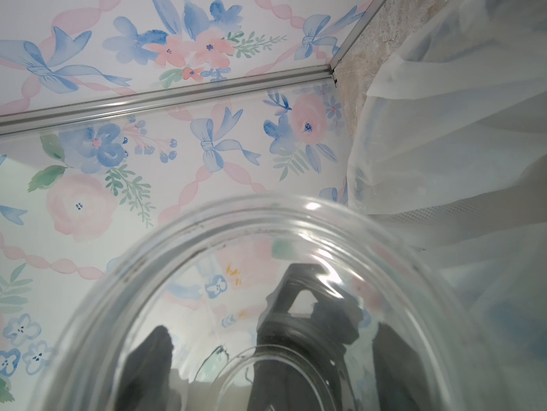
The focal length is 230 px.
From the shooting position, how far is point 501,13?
0.12 m

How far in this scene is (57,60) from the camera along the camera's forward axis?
0.43 metres

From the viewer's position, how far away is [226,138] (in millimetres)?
649

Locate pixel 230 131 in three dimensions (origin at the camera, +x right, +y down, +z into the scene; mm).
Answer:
(-122, -194, 654)

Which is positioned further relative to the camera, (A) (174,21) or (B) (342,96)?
(B) (342,96)

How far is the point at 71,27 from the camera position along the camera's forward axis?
379 millimetres

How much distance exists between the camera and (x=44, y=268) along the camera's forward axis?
1.726 feet

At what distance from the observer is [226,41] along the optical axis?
50.0cm

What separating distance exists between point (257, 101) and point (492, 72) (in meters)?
0.60

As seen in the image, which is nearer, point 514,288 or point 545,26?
point 545,26

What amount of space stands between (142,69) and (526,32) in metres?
0.60

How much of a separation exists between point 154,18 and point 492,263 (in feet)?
1.84

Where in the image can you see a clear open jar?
(234, 228)

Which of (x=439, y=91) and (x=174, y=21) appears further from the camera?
(x=174, y=21)

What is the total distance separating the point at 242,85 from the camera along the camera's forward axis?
2.115ft

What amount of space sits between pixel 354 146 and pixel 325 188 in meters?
0.50

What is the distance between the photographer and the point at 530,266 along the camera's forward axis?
6.66 inches

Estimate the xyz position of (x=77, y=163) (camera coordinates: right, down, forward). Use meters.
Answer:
(-0.471, -0.095, 0.563)
